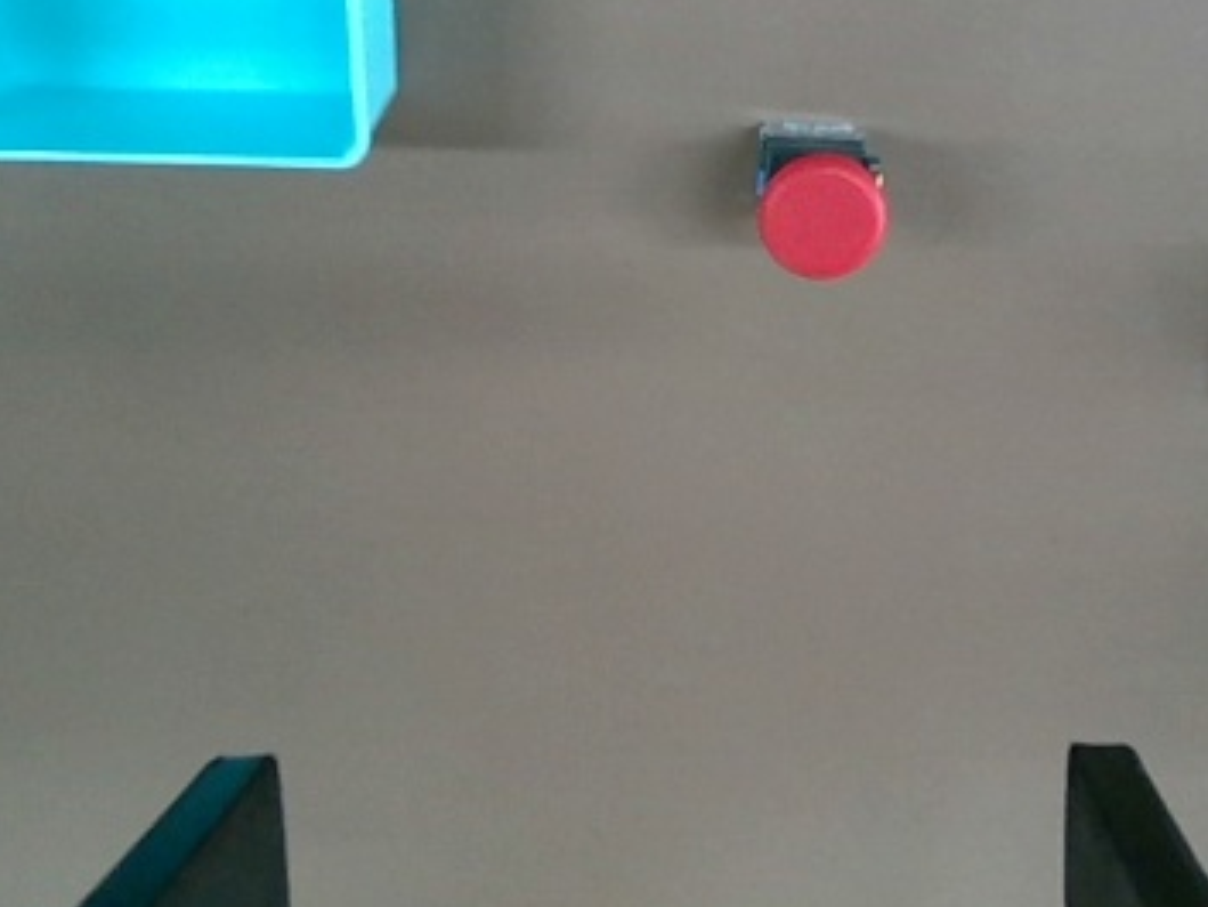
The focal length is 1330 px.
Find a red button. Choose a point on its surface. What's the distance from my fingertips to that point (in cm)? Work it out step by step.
Where the fingertips would meet: at (683, 783), depth ≈ 16.4 cm
Red button: at (819, 213), depth ≈ 41.3 cm
Ahead = object depth − fingertip depth = 41.3 − 16.4 = 24.9 cm
Right of the fingertips ≈ 2.7 cm
Down from the fingertips ≈ -8.3 cm
Distance = √(ahead² + right² + down²) = √(24.9² + 2.7² + (-8.3)²) = 26.4 cm
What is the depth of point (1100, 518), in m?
0.531
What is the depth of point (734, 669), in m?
0.547
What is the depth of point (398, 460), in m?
0.512
